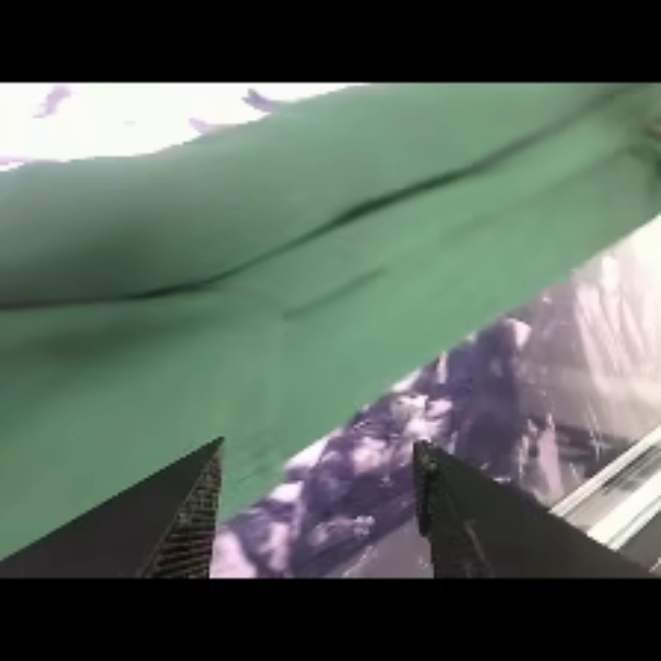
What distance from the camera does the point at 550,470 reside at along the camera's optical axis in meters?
0.567

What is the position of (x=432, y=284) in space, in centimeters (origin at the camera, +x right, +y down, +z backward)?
(7.9, -3.7, -45.2)

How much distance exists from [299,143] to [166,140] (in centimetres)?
7.5

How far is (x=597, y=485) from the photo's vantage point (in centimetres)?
61.1

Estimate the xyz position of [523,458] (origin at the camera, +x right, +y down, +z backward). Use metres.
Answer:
(0.164, 0.089, -0.543)

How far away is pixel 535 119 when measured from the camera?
492mm

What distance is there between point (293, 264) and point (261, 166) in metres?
0.054

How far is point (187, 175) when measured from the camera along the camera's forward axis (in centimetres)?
33.5

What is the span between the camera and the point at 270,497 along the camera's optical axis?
396 millimetres

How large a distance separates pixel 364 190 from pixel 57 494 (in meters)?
0.229

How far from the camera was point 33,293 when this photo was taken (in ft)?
0.979

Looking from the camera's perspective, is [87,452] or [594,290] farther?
[594,290]

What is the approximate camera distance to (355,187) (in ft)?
1.311

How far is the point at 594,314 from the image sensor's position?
580mm

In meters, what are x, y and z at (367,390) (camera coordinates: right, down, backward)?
(0.035, 0.030, -0.431)

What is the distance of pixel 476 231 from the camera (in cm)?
47.1

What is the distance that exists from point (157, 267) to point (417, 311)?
18.2 cm

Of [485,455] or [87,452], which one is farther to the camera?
[485,455]

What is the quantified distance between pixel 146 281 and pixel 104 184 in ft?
0.154

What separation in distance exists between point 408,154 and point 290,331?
0.132 m

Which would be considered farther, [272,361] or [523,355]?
[523,355]
